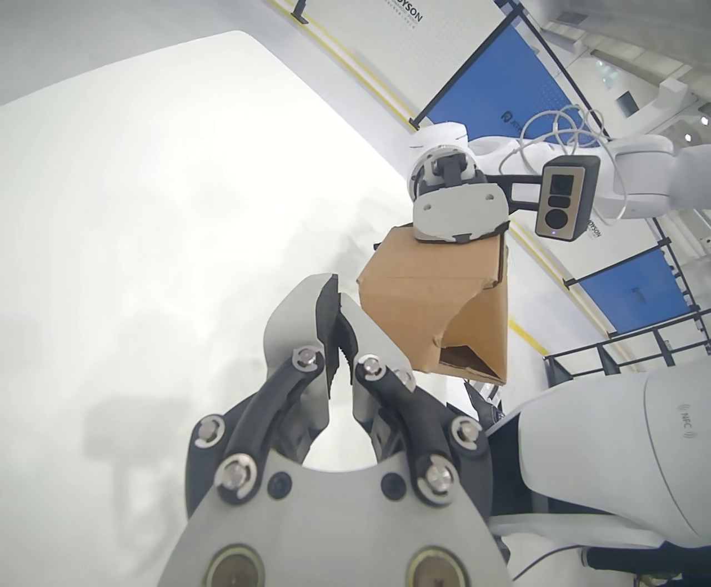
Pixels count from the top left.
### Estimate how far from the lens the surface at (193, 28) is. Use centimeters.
approximately 134.4 cm

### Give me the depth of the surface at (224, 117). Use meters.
approximately 0.348 m

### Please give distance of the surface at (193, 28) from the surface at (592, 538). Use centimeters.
approximately 240.1 cm

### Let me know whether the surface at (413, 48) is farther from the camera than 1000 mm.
yes

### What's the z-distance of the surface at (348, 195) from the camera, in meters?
approximately 0.451 m

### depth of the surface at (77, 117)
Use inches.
approximately 9.0 in

